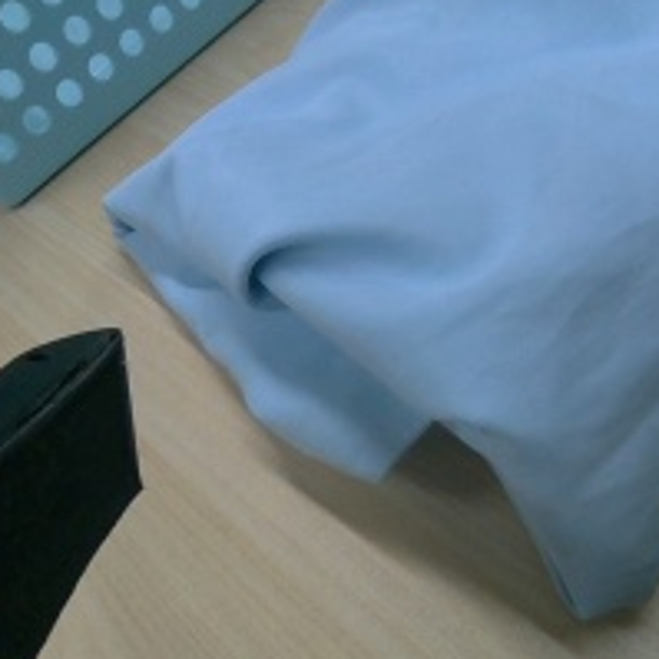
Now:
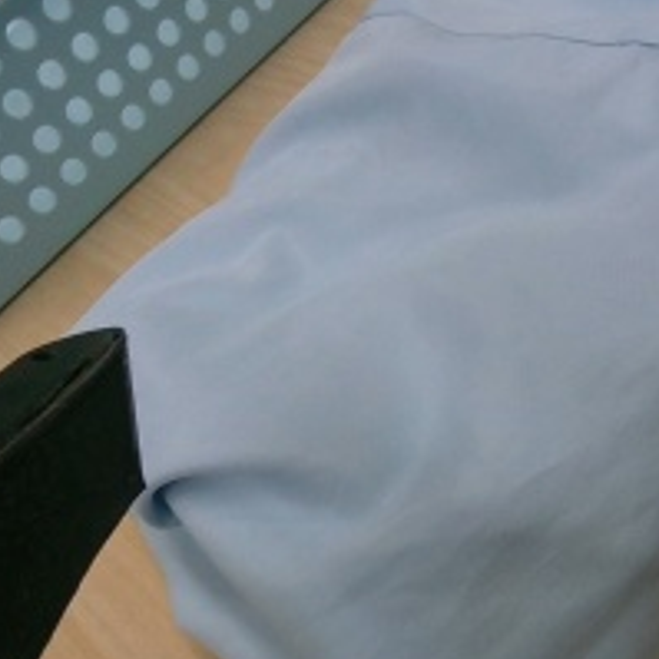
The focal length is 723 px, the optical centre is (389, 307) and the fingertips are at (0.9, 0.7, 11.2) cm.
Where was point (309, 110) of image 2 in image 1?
out of view
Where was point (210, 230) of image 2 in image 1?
[277, 83]
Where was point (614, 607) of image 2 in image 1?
out of view
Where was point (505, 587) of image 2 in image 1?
[598, 323]
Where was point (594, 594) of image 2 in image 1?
out of view
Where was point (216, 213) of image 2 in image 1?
[277, 75]
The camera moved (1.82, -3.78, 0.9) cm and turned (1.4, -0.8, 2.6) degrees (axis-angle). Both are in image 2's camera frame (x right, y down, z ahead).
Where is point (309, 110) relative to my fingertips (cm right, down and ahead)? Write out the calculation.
Match in image 1: out of view, so can't triangulate
Depth ≈ 22.2 cm
Right of the camera = (x - centre x) · depth / focal length = (309 - 389) · 22.2 / 723 = -2.5 cm
Down from the camera = (y - centre y) · depth / focal length = (110 - 307) · 22.2 / 723 = -6.0 cm
From the fingertips = (right, down, depth) - fingertips = (-2.5, -6.0, 22.2) - (0.9, 0.7, 11.2) = (-3.4, -6.7, 11.0) cm
Between the fingers? no
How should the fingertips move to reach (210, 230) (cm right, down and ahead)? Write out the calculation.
Match in image 1: (277, 83)
Lens distortion: small
Without the rotation = (277, 83) rotated by (-1.4, 0.8, -2.6) degrees = (279, 108)
Shift in y = 108 - 230 = -122 px
Pixels from centre = 108 - 307 = -199 px
Depth = (focal length · move down - pixels from centre · move ahead) / shift = (723 · (-3.78) - (-199) · 0.9) / (-122) = (-2732.94 - (-179.1)) / (-122) = -2553.84 / (-122) = 20.9 cm
Right of the camera = (x - centre x) · depth / focal length = (210 - 389) · 20.9 / 723 = -5.2 cm
Down from the camera = (y - centre y) · depth / focal length = (230 - 307) · 20.9 / 723 = -2.2 cm
From the fingertips = (right, down, depth) - fingertips = (-5.2, -2.2, 20.9) - (0.9, 0.7, 11.2) = (-6.1, -2.9, 9.7) cm
Between the fingers? no
